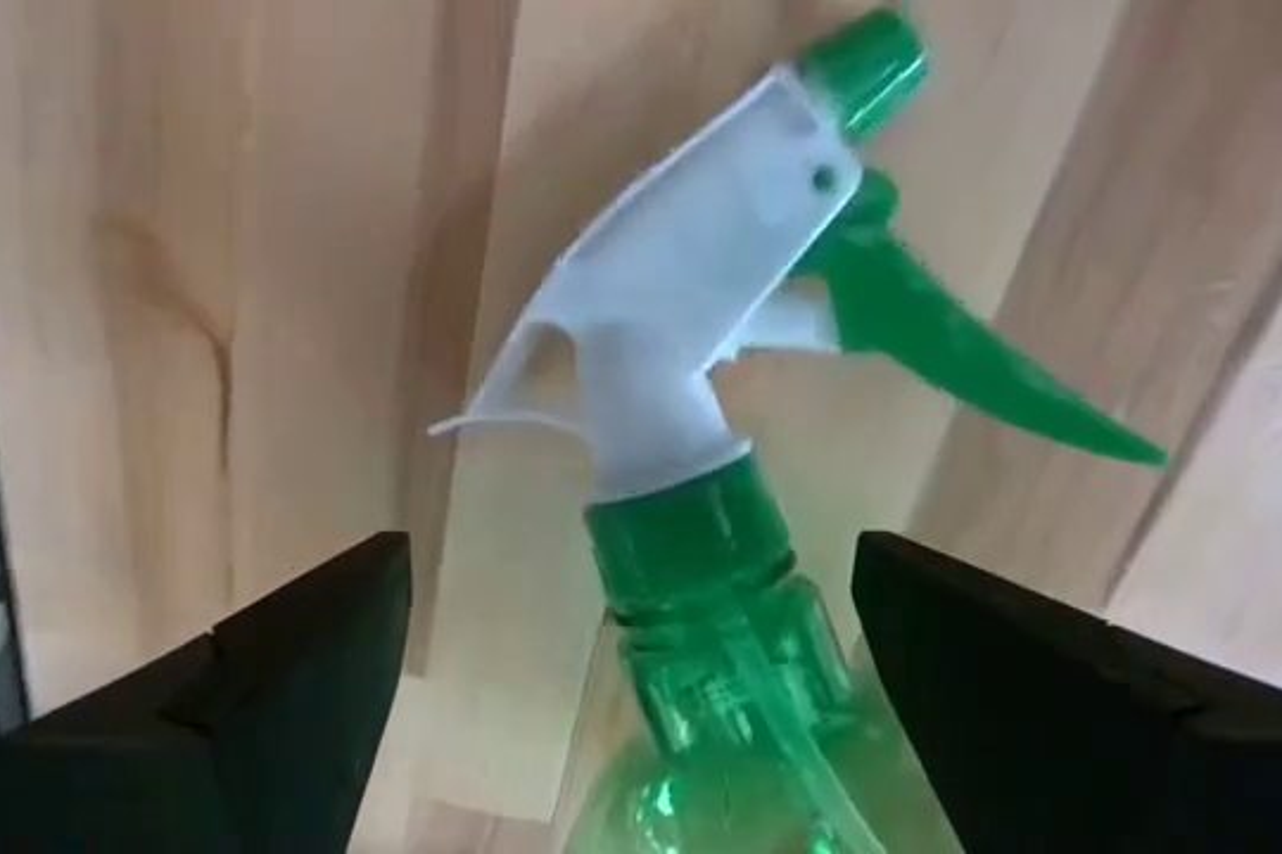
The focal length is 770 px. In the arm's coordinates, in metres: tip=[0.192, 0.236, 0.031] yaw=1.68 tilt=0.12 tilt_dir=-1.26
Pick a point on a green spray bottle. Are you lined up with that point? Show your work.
Green spray bottle: at (737, 641)
Where the gripper would land: (651, 529)
Offset right in the image ≈ 0.014 m
Offset up in the image ≈ -0.017 m
Image right, in the arm's axes = (cos(yaw), sin(yaw)) = (cos(1.68), sin(1.68)) = (-0.109, 0.994)
Image up, in the arm's axes = (-sin(yaw), cos(yaw)) = (-0.994, -0.109)
Move = offset right × image right + offset up × image up = 0.014 × (-0.109, 0.994) + (-0.017) × (-0.994, -0.109) = (0.015, 0.016) m
Target = tip + move = (0.192, 0.236) + (0.015, 0.016) = (0.207, 0.252) m
Length of the move = √(0.015² + 0.016²) = 0.022 m
Lined up (within 0.02 m)? 0.022 ≥ 0.02, so no
